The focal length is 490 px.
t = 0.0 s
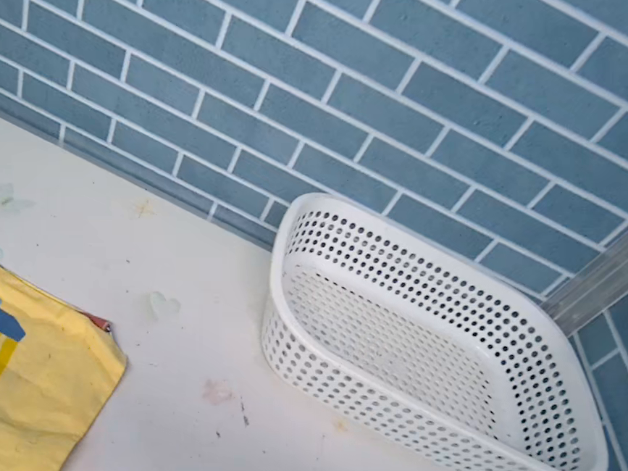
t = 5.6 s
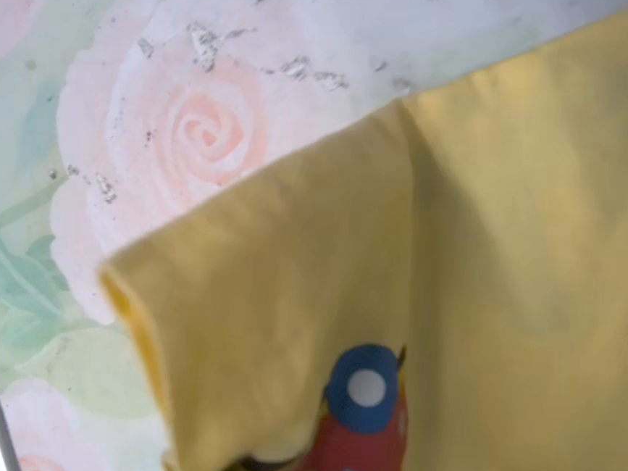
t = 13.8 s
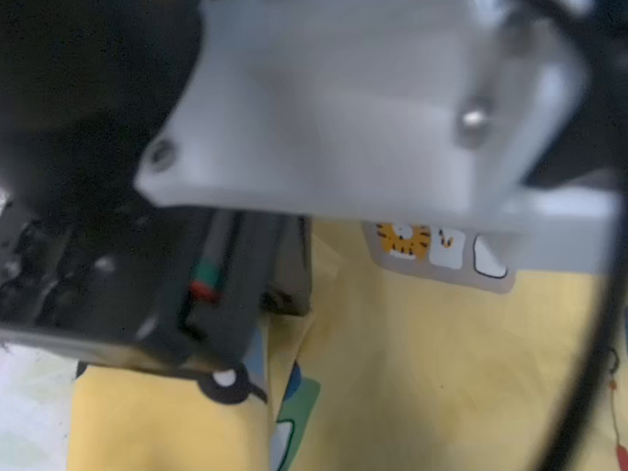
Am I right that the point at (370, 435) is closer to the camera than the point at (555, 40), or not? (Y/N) N
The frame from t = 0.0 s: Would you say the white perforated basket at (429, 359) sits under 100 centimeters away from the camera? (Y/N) Y
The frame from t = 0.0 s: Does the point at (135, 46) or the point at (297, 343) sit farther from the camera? the point at (135, 46)
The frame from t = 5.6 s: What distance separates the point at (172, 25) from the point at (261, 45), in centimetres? approximately 3.3 centimeters
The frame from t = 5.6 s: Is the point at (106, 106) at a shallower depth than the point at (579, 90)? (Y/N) N
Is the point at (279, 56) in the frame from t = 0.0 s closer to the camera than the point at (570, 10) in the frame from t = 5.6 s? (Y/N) N
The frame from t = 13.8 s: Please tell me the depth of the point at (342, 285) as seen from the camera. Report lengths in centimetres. approximately 22.0 centimeters
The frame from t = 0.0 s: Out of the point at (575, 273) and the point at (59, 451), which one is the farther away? the point at (575, 273)
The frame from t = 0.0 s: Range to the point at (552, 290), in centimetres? approximately 66.8 centimeters
